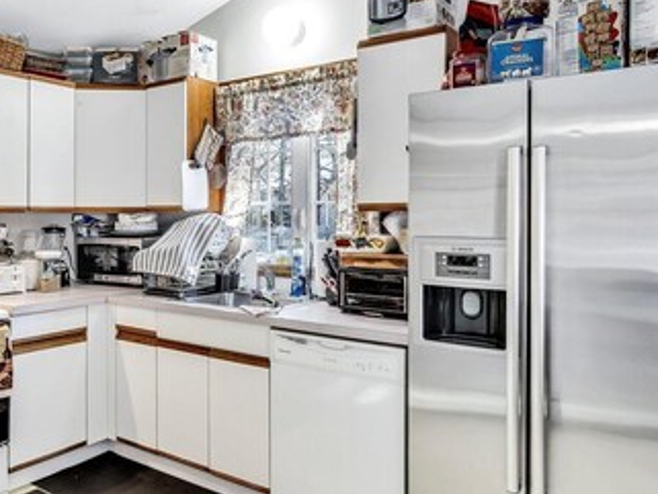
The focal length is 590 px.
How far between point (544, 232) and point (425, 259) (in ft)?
1.31

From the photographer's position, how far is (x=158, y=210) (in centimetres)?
343

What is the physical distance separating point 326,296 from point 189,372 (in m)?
0.79

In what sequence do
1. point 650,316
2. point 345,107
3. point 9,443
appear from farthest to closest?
1. point 345,107
2. point 9,443
3. point 650,316

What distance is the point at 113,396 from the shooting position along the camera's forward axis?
10.5ft

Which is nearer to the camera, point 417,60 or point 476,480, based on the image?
point 476,480

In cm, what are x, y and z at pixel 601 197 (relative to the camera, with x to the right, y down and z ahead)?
(81, -16, 205)

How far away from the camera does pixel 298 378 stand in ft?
8.52

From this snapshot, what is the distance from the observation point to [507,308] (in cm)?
215

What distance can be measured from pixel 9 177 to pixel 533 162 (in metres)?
2.57

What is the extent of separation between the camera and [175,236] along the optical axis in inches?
127

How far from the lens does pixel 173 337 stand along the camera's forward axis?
2.98m

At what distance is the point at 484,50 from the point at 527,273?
892mm

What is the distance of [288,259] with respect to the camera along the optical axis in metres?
3.41

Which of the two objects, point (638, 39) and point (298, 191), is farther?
point (298, 191)

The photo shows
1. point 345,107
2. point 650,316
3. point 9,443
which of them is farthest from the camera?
point 345,107

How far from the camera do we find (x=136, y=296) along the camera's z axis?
3186mm

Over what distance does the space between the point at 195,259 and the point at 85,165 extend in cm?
98

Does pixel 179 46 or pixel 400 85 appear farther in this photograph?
pixel 179 46

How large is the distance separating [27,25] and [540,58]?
2687 mm

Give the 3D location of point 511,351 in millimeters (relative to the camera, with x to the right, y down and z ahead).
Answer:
(567, 336, 2133)

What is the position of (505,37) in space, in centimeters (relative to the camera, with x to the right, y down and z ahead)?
(61, -76, 227)

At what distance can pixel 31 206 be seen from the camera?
3123 mm
